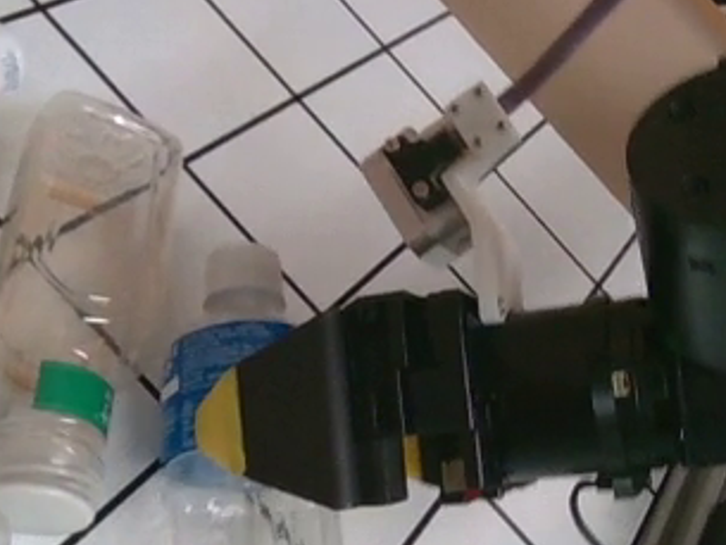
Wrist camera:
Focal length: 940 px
**the surface at (322, 355) further from lens than the surface at (17, 270)
Yes or no?**
no

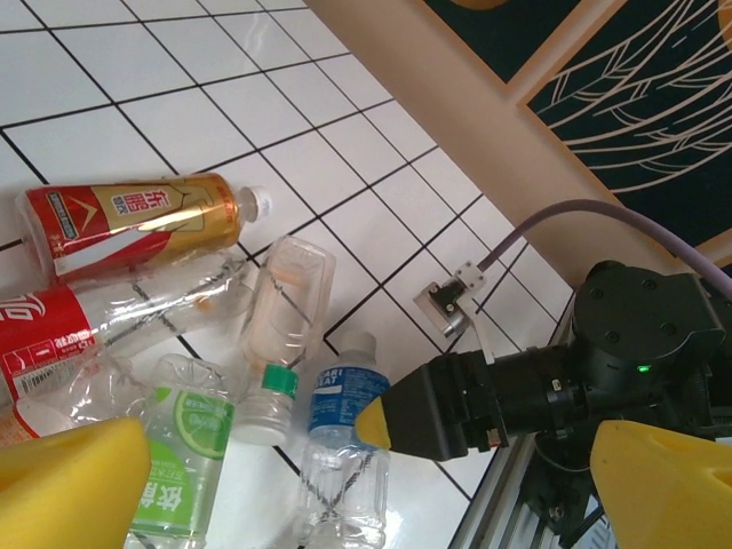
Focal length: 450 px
**the surface at (39, 137) further from lens than the surface at (205, 145)
Yes or no?**
no

